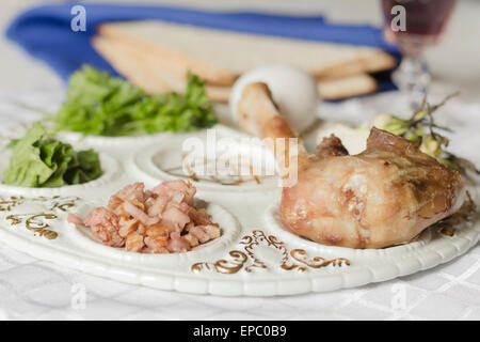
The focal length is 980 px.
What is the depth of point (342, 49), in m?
0.913
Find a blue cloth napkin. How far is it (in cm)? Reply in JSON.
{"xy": [77, 47], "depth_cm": 96.1}
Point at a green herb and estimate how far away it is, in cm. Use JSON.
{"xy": [129, 106], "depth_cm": 76.6}
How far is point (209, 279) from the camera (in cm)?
53.5
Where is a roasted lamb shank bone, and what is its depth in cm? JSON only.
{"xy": [356, 184], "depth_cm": 55.5}
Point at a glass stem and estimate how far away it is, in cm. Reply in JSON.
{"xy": [413, 79], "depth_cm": 87.0}
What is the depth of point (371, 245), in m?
0.558
